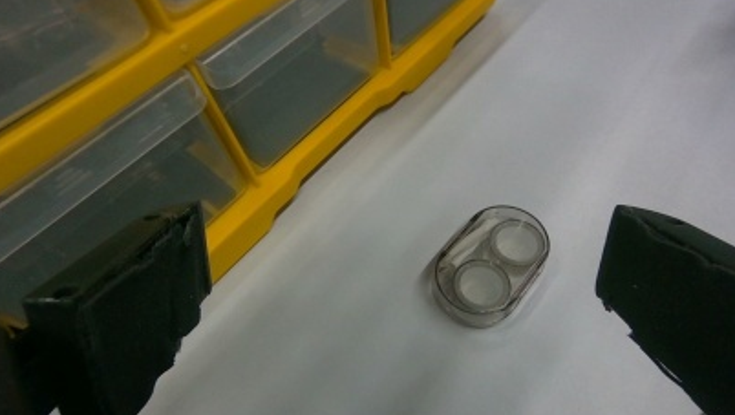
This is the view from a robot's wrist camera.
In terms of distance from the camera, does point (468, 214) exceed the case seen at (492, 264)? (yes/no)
Yes.
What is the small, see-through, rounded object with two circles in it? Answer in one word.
Case
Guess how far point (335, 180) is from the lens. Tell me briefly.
Looks like 25.2cm.
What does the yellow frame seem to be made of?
It seems to be made of plastic.
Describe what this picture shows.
A small clear case with two round sections lies on a white surface between two dark gripper fingers, beside a yellow unit with see-through drawers.
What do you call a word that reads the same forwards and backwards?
A palindrome
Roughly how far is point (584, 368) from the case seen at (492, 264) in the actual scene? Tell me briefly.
Somewhere around 5.8cm.
